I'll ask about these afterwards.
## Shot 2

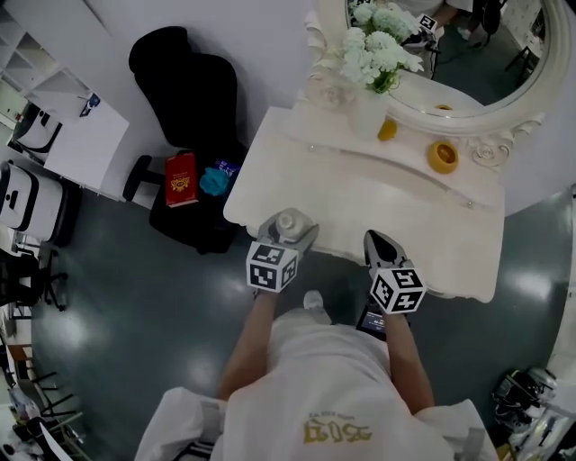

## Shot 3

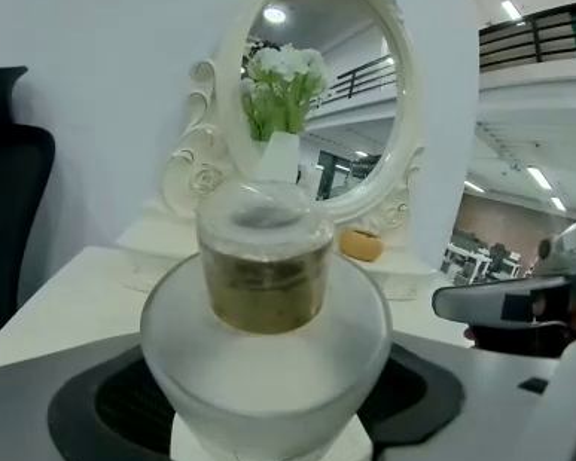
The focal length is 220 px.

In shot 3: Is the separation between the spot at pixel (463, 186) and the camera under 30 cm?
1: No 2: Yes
1
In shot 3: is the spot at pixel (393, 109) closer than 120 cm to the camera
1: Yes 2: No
1
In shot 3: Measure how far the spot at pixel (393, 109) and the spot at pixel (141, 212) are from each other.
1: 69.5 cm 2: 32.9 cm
1
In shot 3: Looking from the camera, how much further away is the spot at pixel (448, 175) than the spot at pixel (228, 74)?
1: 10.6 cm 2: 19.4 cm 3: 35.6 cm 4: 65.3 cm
3
